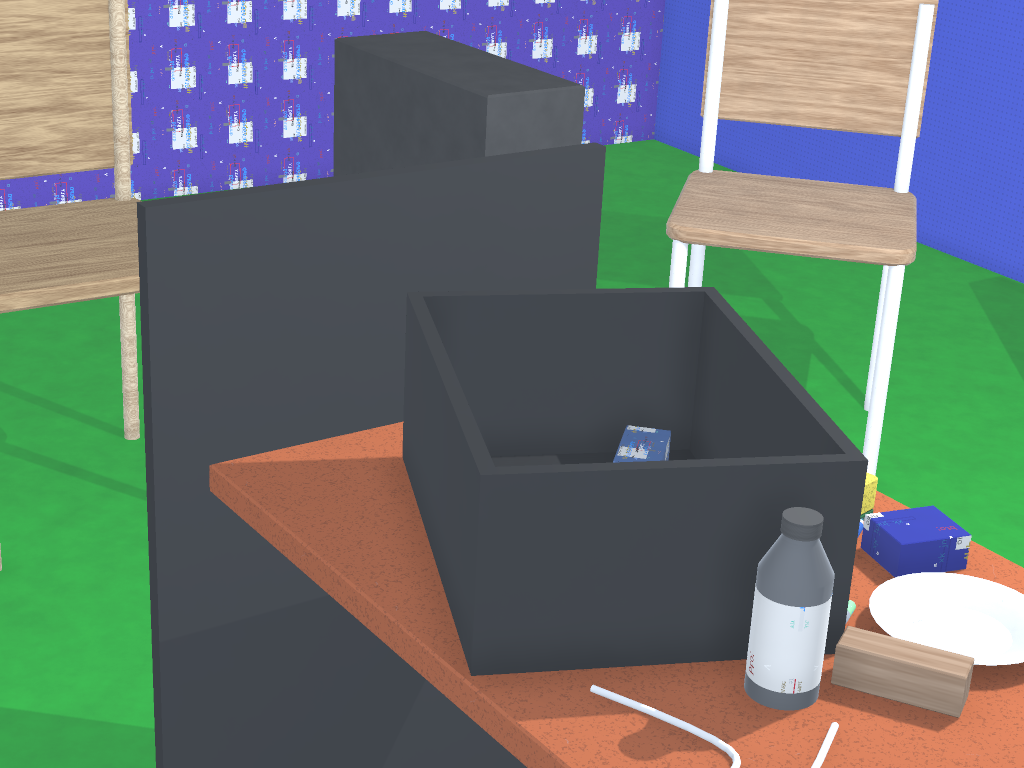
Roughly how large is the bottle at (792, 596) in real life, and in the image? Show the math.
Real size ≈ 15.6 cm
Edges: (778, 709), (804, 508)
Size in pixels = √((804 - 778)² + (709 - 508)²) = 203 px
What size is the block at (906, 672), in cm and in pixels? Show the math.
Real size ≈ 10.1 cm
Edges: (835, 654), (968, 688)
Size in pixels = √((968 - 835)² + (688 - 654)²) = 137 px
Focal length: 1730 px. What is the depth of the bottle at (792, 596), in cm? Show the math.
Depth = focal length × real size / size in pixels = 1730 × 15.6 / 203 = 132.9 cm
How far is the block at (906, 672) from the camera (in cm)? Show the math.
Depth = focal length × real size / size in pixels = 1730 × 10.1 / 137 = 127.5 cm
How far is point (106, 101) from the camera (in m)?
2.976
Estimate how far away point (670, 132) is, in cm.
544.3
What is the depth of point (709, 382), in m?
1.661
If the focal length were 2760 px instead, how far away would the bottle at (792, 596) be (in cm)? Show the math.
Depth = focal length × real size / size in pixels = 2760 × 15.6 / 203 = 212.1 cm
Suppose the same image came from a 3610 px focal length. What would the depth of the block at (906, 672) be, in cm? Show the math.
Depth = focal length × real size / size in pixels = 3610 × 10.1 / 137 = 266.1 cm
